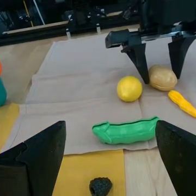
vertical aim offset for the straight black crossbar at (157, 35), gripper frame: 5.7 cm up
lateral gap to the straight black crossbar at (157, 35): 10.0 cm to the right
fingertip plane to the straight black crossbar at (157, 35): 22.9 cm
